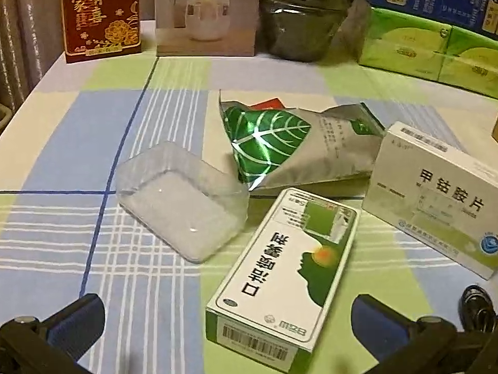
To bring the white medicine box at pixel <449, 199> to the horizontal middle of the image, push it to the left.
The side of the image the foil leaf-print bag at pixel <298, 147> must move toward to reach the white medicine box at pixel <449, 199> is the right.
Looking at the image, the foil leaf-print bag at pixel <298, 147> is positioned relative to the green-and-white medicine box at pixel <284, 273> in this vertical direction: up.
